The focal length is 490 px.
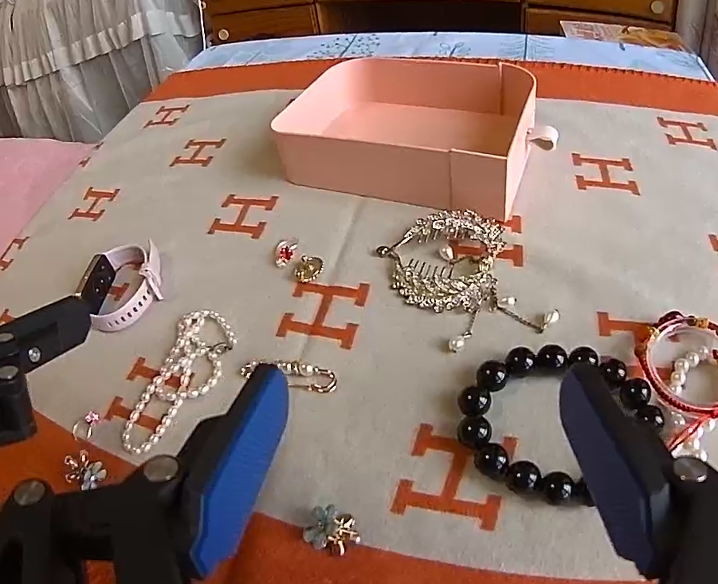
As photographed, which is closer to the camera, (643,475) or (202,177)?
(643,475)

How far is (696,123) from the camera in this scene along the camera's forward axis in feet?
1.086

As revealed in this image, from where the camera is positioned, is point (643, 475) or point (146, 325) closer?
point (643, 475)

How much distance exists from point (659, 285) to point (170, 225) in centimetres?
34.1

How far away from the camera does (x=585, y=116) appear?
36.0 cm

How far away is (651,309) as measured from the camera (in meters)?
0.233

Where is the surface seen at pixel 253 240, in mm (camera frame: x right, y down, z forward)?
(-72, -34, 327)

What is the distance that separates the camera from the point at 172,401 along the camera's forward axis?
0.254m

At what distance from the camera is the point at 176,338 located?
0.283m

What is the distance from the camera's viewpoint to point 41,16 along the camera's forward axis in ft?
3.869

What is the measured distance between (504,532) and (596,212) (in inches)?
8.23

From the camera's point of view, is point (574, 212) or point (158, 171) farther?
point (158, 171)

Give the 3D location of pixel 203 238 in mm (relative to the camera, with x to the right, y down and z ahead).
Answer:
(-113, -37, 340)

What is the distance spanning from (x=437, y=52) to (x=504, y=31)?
0.638m

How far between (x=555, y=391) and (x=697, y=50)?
99.0 cm

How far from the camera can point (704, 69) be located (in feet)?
1.307

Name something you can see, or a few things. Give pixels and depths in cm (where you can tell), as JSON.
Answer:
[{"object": "black bead bracelet", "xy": [543, 425]}, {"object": "pink tray", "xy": [390, 170], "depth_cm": 30.8}, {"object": "pearl necklace", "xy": [180, 377]}, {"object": "red cord bracelet", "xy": [698, 362]}, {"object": "pink watch", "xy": [124, 287]}, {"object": "rhinestone hair comb", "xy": [450, 263], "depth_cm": 28.2}]

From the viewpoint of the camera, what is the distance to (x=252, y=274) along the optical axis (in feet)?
1.003
